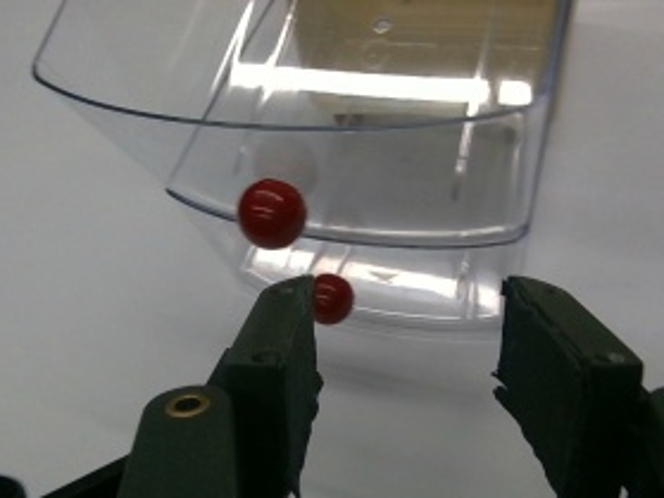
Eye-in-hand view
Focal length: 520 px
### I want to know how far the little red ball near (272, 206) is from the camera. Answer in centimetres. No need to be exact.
around 12 cm

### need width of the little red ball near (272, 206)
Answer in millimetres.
around 16 mm

